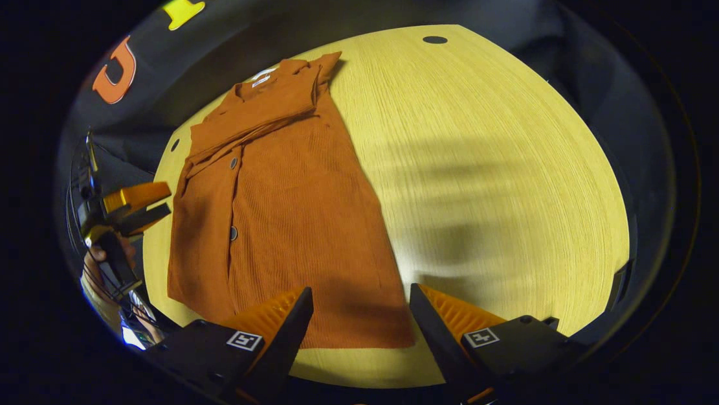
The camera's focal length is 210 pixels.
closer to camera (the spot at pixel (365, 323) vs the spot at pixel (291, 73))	the spot at pixel (365, 323)
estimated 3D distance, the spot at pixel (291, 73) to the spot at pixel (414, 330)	524 millimeters
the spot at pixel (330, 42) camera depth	404 millimeters
